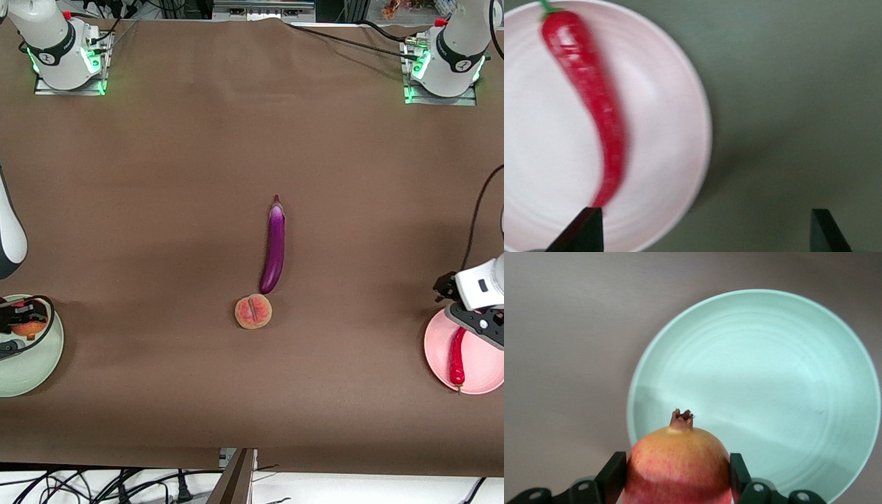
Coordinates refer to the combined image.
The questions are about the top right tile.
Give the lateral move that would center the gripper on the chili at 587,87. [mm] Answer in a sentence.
Centering the tool tip on the chili at 587,87 calls for a sideways translation of 90 millimetres left.
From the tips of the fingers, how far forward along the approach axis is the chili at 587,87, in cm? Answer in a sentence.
For the fingertips to be even with the chili at 587,87, the arm must advance 9 centimetres.
